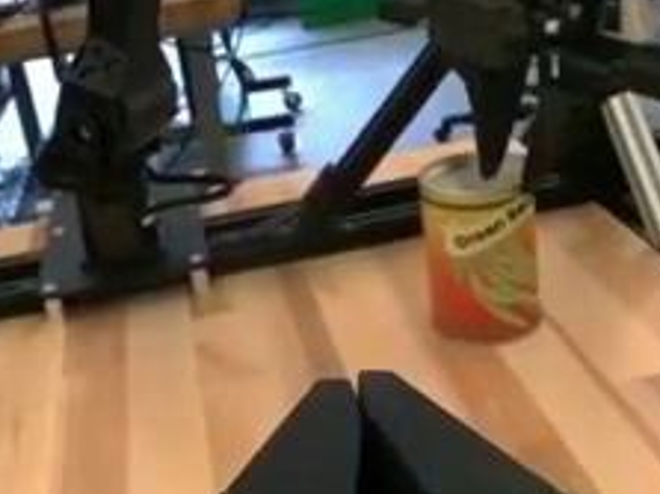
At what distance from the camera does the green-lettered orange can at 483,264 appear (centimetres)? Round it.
roughly 56 centimetres
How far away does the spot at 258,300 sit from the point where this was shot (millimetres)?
roughly 673 millimetres
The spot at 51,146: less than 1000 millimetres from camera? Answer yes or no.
yes
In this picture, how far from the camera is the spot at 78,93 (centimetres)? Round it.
roughly 63 centimetres
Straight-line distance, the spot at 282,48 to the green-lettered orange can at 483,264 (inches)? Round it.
roughly 159 inches
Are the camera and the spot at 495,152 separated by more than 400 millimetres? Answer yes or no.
yes
